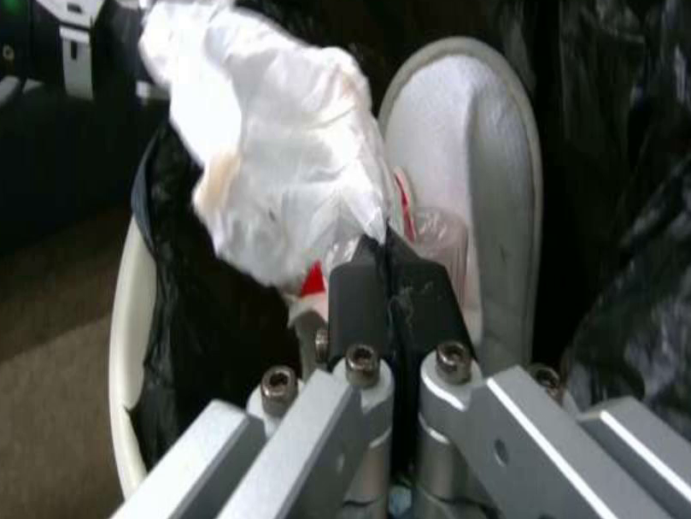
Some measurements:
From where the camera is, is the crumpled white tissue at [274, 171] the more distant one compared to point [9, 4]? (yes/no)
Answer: No.
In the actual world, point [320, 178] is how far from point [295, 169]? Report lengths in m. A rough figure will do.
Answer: 0.01
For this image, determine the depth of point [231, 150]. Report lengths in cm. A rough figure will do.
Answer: 14
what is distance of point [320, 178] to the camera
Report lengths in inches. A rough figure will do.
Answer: 6
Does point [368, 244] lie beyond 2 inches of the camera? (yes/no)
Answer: Yes.
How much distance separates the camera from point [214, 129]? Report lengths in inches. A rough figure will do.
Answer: 6
